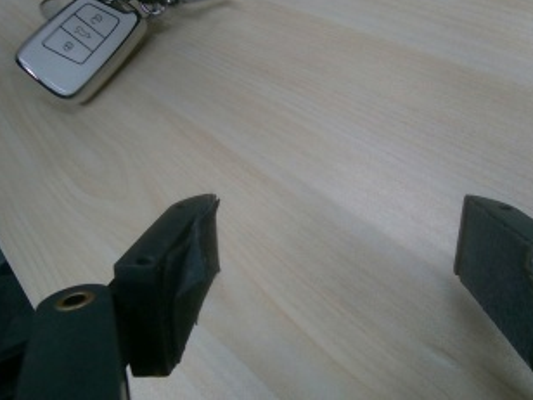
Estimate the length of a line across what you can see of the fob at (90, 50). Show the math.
Real span ≈ 4.3 cm
Edges: (56, 16), (112, 72)
Span in the image = √((112 − 56)² + (72 − 16)²) = 79 px
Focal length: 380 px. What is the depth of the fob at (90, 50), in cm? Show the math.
Distance = focal length × real span ÷ span in the image = 380 × 4.3 ÷ 79 = 20.7 cm
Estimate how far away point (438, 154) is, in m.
0.142
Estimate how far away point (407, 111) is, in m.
0.154
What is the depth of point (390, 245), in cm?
13.5
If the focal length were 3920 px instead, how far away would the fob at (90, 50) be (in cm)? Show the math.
Distance = focal length × real span ÷ span in the image = 3920 × 4.3 ÷ 79 = 213.4 cm
